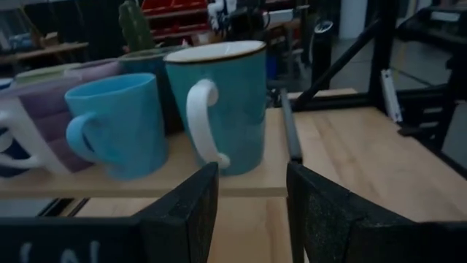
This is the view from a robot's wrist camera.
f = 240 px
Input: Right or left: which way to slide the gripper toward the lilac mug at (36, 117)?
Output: left
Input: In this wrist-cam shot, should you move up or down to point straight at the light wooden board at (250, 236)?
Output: The gripper should go down.
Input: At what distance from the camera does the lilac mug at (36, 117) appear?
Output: Its depth is about 228mm.
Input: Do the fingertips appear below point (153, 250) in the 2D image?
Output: No.
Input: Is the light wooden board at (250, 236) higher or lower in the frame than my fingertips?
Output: In the frame, the light wooden board at (250, 236) appears lower than the fingertips.
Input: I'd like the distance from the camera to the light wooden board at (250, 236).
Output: I'd estimate 340mm.
